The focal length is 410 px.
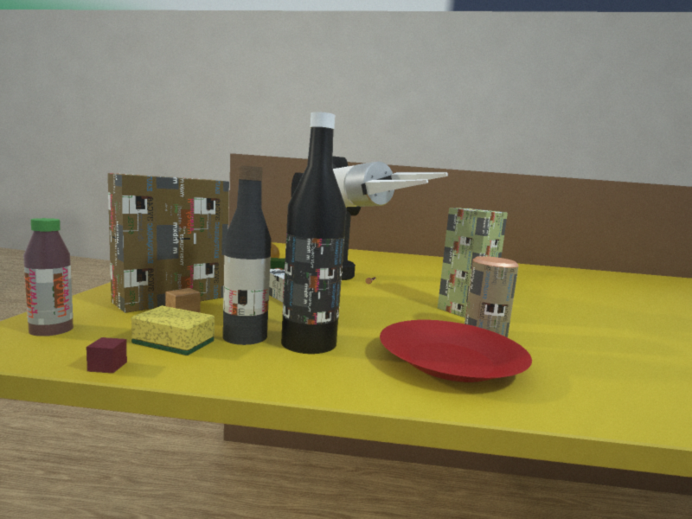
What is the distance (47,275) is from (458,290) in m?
0.618

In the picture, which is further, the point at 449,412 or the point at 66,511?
the point at 66,511

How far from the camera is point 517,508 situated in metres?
1.358

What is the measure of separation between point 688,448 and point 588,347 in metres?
0.257

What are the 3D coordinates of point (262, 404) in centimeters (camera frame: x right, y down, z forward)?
(-8.3, 14.4, 41.1)

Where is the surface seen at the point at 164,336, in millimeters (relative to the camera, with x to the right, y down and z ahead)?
(-221, 93, 505)

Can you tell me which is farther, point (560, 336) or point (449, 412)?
point (560, 336)

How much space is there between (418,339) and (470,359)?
79 millimetres

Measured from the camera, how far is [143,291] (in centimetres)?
64.4

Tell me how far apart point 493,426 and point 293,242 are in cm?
29.9

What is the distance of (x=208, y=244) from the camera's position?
70.8 centimetres

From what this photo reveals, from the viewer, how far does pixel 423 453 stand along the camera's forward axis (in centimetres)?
153.4

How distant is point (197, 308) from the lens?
2.072 ft

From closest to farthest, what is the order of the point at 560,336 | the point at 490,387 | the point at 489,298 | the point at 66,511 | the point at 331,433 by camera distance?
the point at 331,433, the point at 490,387, the point at 489,298, the point at 560,336, the point at 66,511

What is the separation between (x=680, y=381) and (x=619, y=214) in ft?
3.182

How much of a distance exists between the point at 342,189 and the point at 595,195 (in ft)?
3.310

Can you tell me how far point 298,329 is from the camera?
0.528 m

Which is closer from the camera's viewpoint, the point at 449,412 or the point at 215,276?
the point at 449,412

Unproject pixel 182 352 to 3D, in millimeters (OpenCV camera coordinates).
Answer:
(-198, 112, 500)

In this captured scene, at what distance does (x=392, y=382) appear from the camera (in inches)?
18.53

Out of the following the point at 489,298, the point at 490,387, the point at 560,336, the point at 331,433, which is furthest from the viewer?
the point at 560,336

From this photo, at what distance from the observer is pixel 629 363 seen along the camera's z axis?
0.581m

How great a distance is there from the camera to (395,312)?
28.99 inches
